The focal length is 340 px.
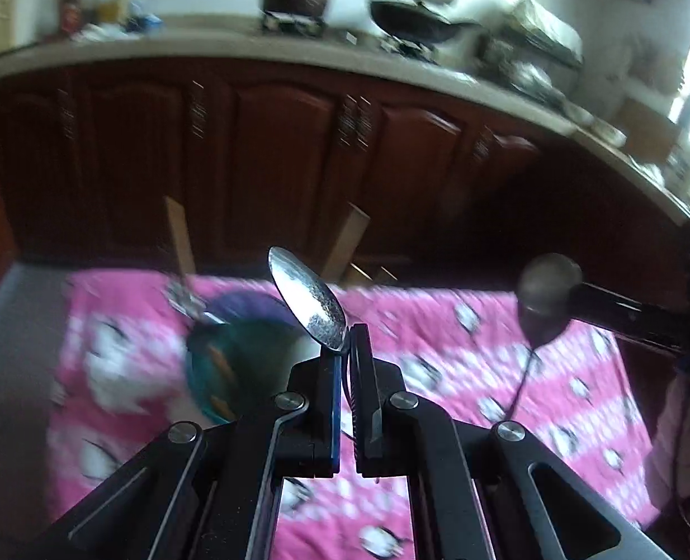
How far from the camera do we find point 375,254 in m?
1.23

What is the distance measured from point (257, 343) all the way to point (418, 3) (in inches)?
45.92

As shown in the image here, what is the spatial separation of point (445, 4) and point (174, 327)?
4.996 ft

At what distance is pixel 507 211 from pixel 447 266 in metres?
0.33

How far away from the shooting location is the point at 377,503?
0.997 feet

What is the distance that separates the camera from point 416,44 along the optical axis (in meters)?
0.94

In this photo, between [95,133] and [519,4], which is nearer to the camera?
[95,133]

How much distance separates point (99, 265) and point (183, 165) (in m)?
0.55

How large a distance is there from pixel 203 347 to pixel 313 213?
0.85 meters

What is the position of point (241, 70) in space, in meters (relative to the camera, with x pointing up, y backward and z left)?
(0.509, -0.701, 0.254)

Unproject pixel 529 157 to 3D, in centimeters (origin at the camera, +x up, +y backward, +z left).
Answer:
(42.2, -104.2, -65.8)

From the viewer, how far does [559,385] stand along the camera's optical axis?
1.498ft

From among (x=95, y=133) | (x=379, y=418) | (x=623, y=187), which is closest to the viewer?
(x=379, y=418)

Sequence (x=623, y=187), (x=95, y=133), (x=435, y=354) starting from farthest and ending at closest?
(x=623, y=187)
(x=95, y=133)
(x=435, y=354)

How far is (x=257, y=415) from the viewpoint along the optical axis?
0.255ft

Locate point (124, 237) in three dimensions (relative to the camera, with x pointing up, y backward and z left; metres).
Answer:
(0.129, -0.968, 0.729)

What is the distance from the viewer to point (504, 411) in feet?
1.36

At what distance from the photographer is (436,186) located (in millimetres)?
1065

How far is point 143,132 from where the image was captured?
2.456ft

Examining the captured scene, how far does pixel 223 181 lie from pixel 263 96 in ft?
0.91

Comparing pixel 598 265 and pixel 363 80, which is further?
pixel 598 265

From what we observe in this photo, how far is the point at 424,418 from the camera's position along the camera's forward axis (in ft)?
0.25

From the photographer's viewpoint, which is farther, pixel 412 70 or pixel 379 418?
pixel 412 70
